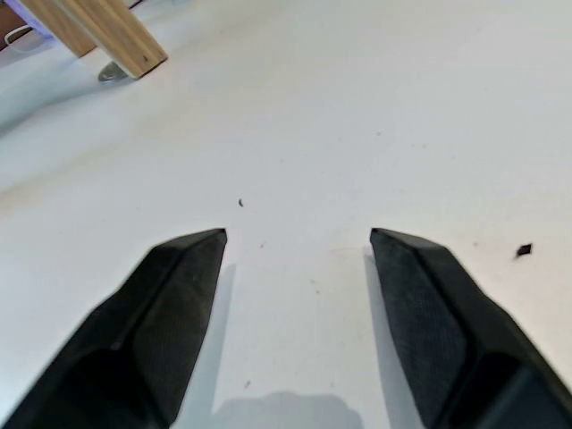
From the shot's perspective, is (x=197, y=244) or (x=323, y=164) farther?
(x=323, y=164)

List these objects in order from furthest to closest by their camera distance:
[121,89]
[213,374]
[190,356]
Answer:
1. [121,89]
2. [213,374]
3. [190,356]

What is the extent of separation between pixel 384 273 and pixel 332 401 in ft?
0.141

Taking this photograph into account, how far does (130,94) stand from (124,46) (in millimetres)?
44

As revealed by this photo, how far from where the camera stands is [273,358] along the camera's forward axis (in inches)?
3.73

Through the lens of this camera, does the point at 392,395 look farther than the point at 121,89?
No

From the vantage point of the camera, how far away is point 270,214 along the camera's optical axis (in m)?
0.134

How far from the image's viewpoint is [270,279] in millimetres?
113

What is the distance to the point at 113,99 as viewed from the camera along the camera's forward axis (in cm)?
26.8

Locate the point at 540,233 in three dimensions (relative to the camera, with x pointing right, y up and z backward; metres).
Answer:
(0.090, -0.002, -0.097)

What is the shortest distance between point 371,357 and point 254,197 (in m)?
0.093

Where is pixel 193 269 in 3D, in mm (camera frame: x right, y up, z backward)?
(-27, -12, -76)

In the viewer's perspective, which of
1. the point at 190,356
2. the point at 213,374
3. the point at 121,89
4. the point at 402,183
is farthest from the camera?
the point at 121,89

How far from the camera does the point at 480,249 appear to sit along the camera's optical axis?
0.324ft

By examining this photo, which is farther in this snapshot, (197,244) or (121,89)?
(121,89)

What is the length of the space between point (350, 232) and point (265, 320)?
50 mm

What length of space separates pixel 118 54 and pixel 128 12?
0.129 feet

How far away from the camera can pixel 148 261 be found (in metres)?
0.069

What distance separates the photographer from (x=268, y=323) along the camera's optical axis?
0.336 feet

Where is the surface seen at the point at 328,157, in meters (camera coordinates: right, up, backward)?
(0.021, 0.037, -0.145)

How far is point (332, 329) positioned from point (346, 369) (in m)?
0.013

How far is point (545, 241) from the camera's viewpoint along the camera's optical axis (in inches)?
3.75

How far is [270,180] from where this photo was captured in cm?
14.7
